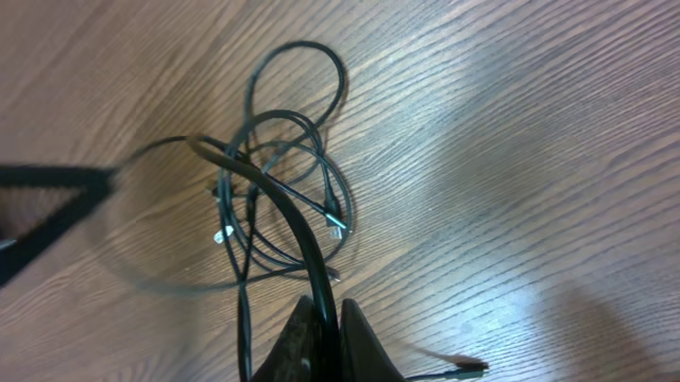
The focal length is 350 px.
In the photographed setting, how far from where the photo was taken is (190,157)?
1.222 feet

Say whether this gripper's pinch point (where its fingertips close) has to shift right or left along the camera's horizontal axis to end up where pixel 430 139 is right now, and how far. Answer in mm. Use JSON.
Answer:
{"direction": "right", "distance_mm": 81}

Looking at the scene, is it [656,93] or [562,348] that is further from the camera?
[562,348]

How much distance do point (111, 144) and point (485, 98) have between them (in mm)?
406

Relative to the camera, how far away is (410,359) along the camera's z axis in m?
0.343

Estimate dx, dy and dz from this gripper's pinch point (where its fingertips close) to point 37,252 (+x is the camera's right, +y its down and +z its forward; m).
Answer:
(-0.153, -0.003, 0.080)

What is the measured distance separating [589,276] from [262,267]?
30.2 cm

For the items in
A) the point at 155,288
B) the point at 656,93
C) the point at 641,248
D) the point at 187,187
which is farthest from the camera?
the point at 155,288

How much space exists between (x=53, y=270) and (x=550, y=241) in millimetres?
609

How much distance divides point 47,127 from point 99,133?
0.280ft

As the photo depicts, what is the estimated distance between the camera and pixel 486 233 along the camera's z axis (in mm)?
299

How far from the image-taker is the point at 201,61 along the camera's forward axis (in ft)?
1.137

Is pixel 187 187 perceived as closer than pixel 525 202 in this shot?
No

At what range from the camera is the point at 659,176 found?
25.4 cm

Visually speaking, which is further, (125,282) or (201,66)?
(125,282)

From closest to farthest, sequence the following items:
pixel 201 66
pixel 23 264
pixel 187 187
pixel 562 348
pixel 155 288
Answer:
1. pixel 23 264
2. pixel 562 348
3. pixel 201 66
4. pixel 187 187
5. pixel 155 288

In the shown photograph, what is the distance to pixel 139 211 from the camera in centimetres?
40.9

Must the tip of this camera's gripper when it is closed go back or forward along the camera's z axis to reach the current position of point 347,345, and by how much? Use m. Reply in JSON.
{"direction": "back", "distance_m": 0.027}

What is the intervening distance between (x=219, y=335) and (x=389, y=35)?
37.7 centimetres

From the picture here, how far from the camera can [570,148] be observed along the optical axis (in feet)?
0.878

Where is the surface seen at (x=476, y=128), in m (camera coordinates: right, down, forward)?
(0.115, -0.050, 0.285)

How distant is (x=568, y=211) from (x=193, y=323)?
0.415m

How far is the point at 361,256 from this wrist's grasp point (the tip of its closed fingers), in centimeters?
24.5

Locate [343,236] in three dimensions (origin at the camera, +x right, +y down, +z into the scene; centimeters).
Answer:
(0.7, 4.6, 33.8)

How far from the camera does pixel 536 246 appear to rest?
0.289 metres

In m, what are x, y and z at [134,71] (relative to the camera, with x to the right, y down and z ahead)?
(-0.221, -0.128, 0.373)

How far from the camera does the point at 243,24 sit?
1.069 ft
